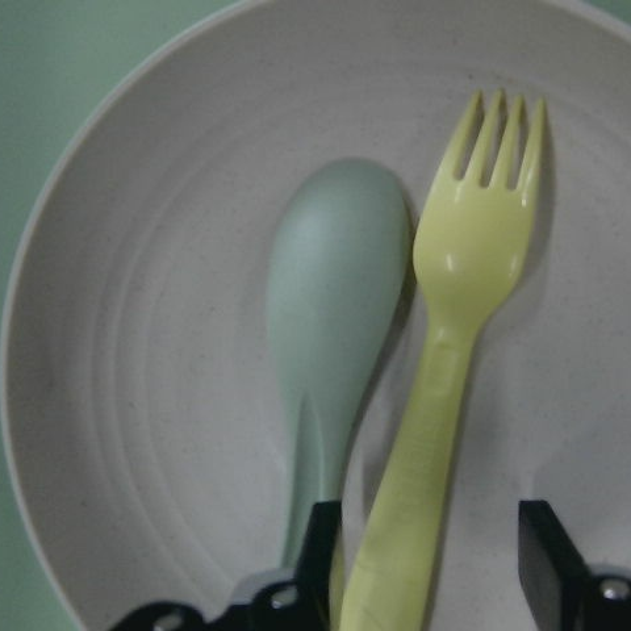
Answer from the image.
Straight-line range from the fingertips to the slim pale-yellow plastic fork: 8.2 centimeters.
